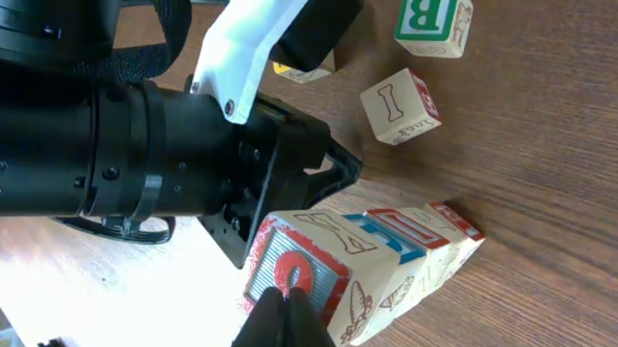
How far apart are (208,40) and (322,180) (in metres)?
0.100

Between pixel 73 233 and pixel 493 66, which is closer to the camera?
pixel 493 66

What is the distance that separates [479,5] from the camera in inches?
8.73

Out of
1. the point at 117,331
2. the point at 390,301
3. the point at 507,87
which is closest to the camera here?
the point at 390,301

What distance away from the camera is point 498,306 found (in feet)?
0.696

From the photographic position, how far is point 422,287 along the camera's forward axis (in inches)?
6.25

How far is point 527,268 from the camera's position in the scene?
0.206 meters

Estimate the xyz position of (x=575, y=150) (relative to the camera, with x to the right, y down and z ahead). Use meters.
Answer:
(0.129, -0.011, 0.197)

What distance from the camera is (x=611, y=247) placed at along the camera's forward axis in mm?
188

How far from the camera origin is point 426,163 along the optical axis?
9.24 inches

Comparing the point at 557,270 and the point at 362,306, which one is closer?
the point at 362,306

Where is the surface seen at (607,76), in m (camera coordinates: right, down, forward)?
(0.141, -0.046, 0.191)

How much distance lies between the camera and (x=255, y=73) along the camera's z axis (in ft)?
0.516

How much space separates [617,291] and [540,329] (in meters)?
0.038

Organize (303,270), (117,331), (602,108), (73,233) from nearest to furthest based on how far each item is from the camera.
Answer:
(303,270)
(602,108)
(117,331)
(73,233)

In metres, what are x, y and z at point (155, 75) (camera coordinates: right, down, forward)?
(-0.058, -0.037, 0.143)

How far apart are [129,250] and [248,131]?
0.962ft

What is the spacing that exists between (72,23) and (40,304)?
52.9 centimetres

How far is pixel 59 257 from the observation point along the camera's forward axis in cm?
47.1

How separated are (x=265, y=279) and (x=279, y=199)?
0.199 feet

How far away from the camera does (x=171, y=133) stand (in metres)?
0.149

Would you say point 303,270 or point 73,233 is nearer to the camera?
point 303,270
